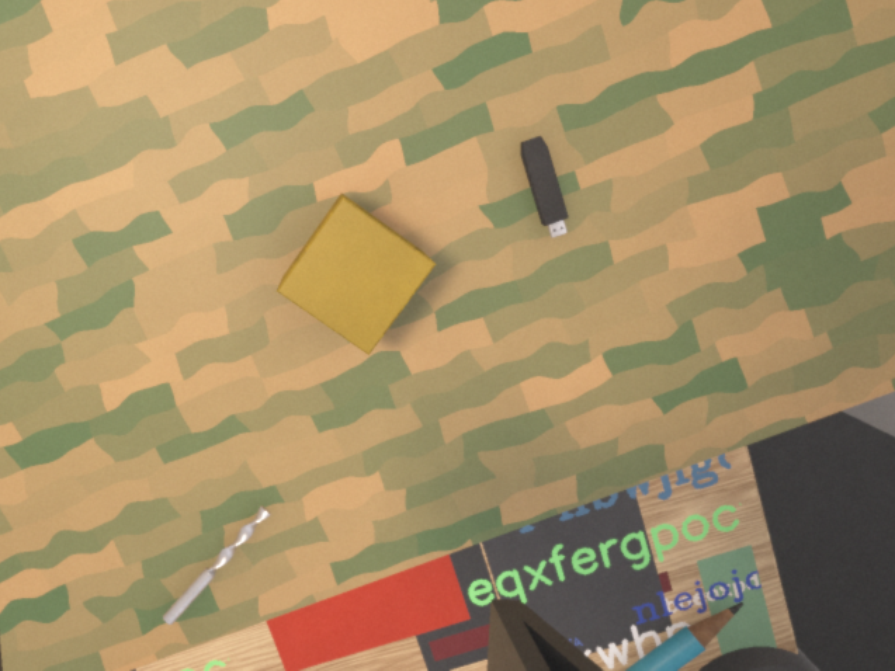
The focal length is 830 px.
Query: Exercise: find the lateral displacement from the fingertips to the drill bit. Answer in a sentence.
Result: It's 4.6 centimeters left.
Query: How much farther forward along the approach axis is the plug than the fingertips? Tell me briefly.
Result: Estimated 29.4 centimeters.
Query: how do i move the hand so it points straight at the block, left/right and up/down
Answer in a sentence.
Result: Translate 2.8 centimeters right and 1.2 centimeters up.
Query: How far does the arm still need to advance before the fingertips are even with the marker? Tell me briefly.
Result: About 28.0 centimeters.
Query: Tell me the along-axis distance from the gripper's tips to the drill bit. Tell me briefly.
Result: About 29.2 centimeters.
